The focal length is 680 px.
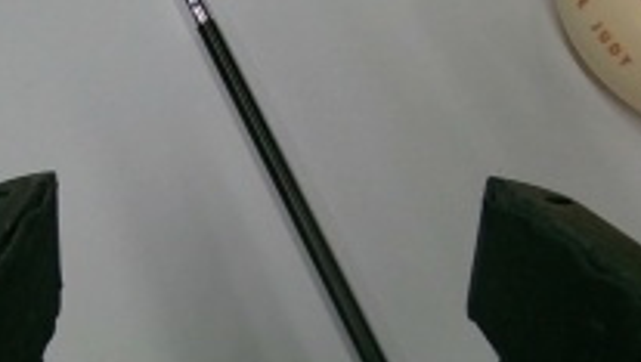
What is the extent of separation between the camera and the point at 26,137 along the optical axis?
17.9 centimetres

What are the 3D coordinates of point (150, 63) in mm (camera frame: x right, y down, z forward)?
(-50, -35, 193)

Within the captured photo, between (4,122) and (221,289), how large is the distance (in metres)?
0.078

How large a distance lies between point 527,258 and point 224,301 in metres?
0.097

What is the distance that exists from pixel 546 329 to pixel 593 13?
0.130m

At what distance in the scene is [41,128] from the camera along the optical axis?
181 millimetres

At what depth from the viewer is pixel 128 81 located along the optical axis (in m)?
0.190

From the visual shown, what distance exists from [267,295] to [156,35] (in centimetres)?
8.4

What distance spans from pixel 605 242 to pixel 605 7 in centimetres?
12.3

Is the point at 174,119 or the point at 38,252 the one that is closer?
the point at 38,252

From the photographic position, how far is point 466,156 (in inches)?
7.77

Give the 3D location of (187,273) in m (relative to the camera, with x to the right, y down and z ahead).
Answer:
(-0.035, 0.024, 0.174)

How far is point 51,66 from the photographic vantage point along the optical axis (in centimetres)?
18.8

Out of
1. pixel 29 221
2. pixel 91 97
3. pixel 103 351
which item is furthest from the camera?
pixel 91 97

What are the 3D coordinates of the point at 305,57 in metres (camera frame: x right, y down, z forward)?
(-0.005, -0.037, 0.201)

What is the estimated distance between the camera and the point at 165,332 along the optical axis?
0.168 m

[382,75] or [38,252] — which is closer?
[38,252]

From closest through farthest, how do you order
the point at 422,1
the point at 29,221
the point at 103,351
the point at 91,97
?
the point at 29,221, the point at 103,351, the point at 91,97, the point at 422,1

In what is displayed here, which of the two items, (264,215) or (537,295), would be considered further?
(264,215)

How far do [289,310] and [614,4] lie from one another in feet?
0.376

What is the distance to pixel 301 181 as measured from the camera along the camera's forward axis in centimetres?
18.8

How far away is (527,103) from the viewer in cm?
20.6

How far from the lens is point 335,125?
195mm
